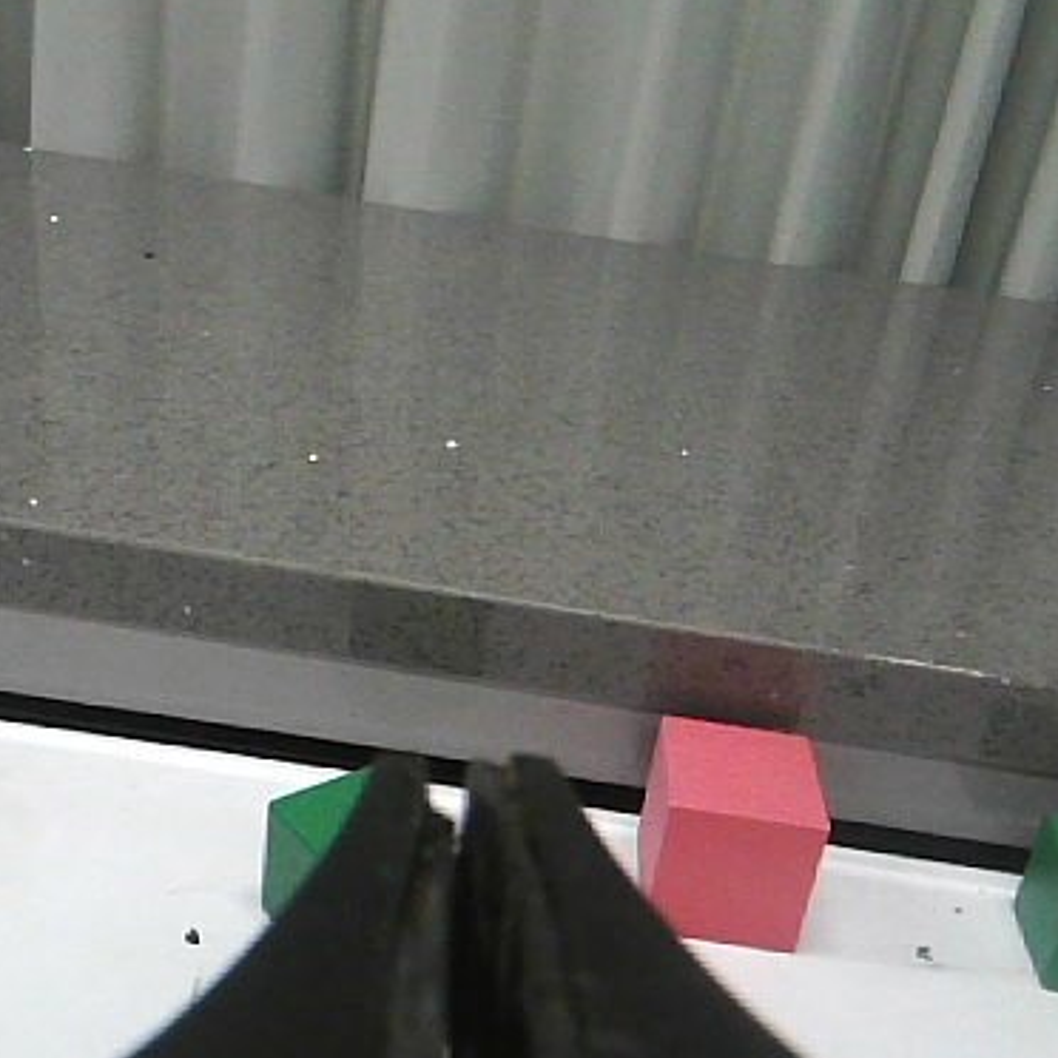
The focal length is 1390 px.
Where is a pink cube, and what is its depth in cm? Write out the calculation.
Location: (735, 814)
Opposite edges: (717, 940), (749, 730)
Apparent size = √((749 − 717)² + (940 − 730)²) = 212 px
Real size ≈ 8.2 cm
Distance = focal length × real size / apparent size = 1390 × 8.2 / 212 = 53.8 cm
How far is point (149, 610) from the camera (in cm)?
57.9
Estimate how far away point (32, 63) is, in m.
1.11
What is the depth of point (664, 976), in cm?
8.5
